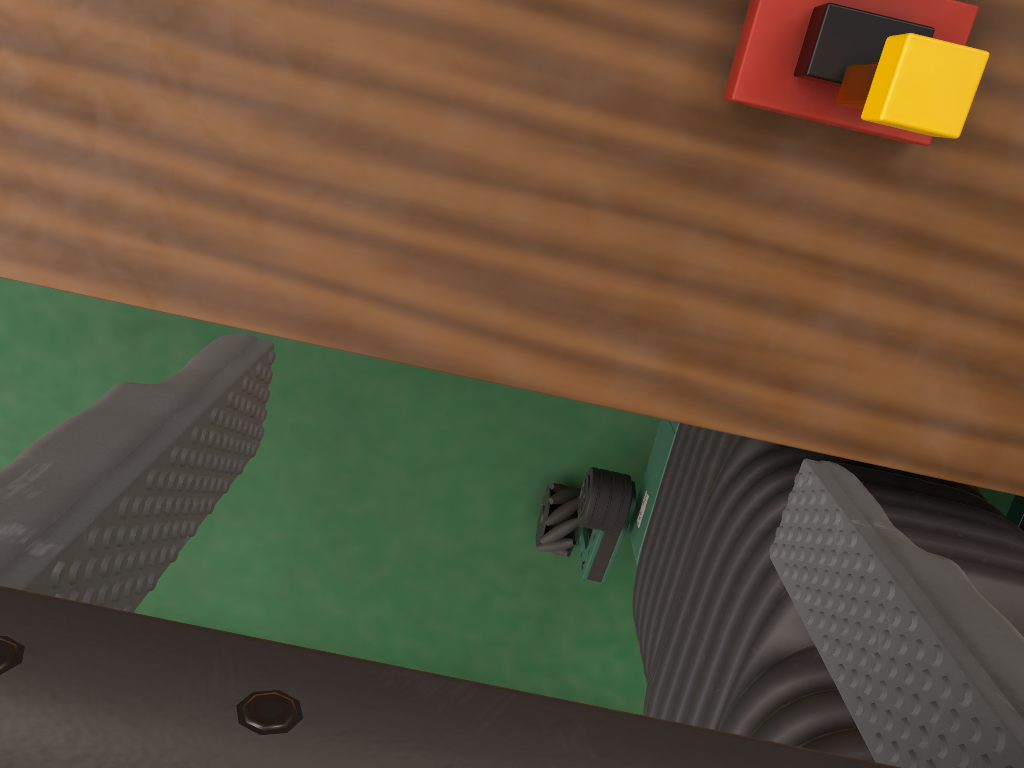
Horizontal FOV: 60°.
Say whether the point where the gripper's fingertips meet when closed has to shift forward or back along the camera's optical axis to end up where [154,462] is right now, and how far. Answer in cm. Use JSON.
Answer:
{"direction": "back", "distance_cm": 6.4}

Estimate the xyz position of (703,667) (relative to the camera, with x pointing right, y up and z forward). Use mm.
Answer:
(172, -254, 791)

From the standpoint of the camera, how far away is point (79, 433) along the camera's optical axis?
12.2 centimetres

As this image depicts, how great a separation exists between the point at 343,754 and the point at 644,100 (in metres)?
0.609

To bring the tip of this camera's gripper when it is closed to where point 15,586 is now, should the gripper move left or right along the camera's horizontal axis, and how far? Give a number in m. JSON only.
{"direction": "left", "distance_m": 0.054}

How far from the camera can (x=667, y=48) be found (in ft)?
1.995

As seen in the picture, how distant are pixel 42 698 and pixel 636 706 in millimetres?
1774

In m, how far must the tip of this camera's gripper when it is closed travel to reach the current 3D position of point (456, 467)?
1.382

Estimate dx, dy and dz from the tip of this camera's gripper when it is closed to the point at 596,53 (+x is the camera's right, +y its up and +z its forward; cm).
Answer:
(5.5, 24.3, 42.5)

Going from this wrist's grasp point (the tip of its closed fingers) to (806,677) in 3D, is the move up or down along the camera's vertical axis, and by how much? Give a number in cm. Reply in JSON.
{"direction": "down", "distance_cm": 19.8}

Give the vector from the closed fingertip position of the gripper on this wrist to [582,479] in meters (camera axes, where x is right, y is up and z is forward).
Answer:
(0.121, -0.155, 1.375)

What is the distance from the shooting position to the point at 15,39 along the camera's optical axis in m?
0.614

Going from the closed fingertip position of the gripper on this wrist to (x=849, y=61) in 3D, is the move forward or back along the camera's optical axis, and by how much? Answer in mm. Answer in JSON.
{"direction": "forward", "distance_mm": 367}

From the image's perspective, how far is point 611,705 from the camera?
5.604 ft

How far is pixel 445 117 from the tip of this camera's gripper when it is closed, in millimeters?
487

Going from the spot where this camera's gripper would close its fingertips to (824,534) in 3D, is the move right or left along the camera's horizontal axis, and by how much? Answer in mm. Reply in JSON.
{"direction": "right", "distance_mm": 54}

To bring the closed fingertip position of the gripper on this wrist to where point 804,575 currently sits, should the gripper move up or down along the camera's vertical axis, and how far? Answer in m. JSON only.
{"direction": "down", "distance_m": 0.023}

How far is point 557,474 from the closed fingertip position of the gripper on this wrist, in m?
1.383

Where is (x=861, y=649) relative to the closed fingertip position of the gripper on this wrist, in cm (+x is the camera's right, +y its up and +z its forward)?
(5.3, -2.9, -4.3)
